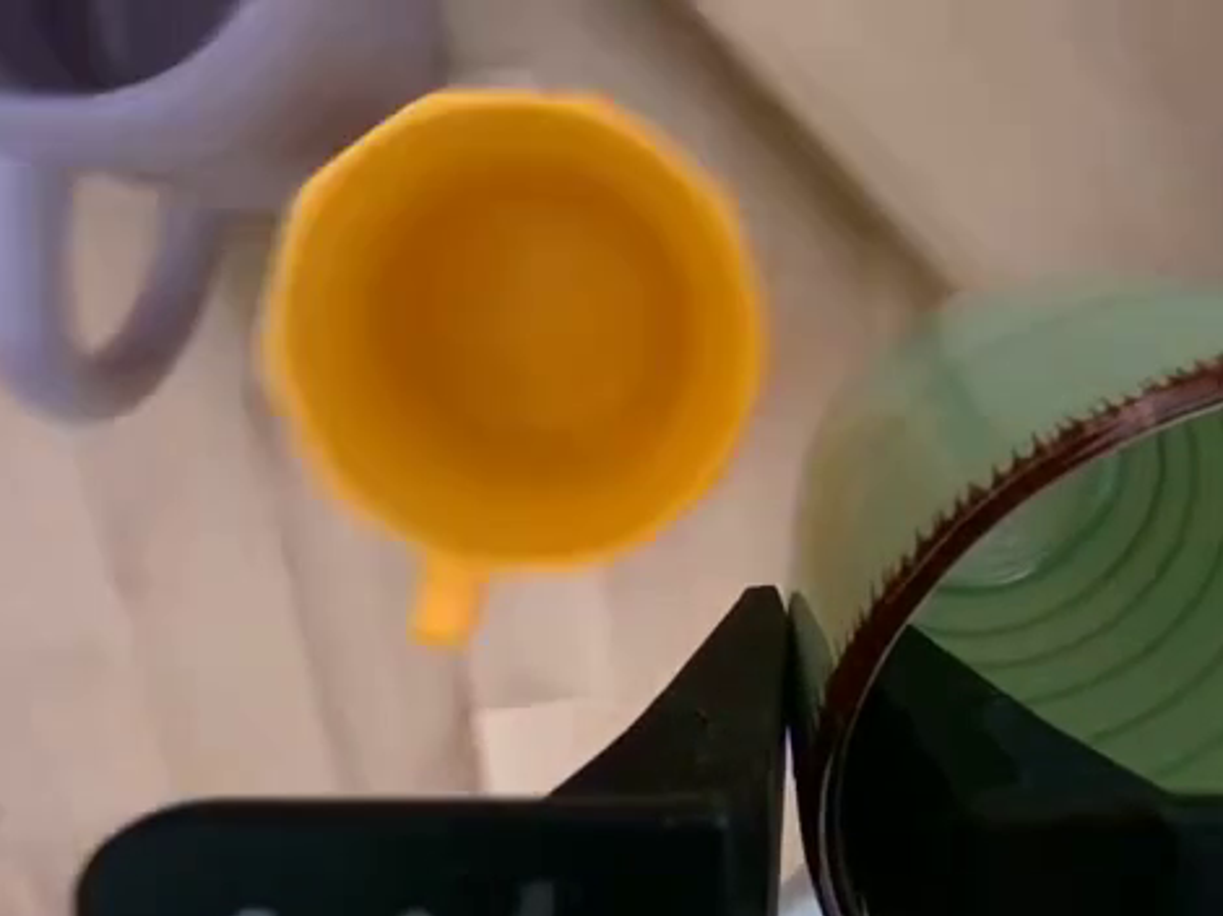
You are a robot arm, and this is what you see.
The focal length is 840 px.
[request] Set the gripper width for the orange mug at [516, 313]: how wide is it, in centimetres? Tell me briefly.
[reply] Probably around 8.9 cm.
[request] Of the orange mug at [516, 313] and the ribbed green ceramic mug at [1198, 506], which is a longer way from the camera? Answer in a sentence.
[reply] That's the orange mug.
